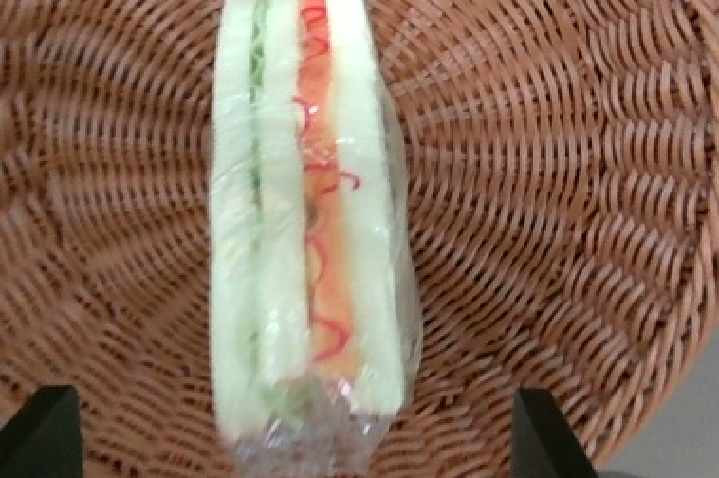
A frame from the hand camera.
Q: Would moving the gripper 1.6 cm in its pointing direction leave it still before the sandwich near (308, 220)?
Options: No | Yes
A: Yes
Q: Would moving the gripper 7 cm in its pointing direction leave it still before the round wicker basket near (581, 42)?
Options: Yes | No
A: Yes
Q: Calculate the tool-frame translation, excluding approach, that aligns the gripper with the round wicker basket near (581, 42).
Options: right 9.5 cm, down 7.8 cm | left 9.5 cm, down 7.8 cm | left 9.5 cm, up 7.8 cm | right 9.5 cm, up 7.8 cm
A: right 9.5 cm, up 7.8 cm
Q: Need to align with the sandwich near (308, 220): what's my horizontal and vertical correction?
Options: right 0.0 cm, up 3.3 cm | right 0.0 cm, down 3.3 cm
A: right 0.0 cm, up 3.3 cm
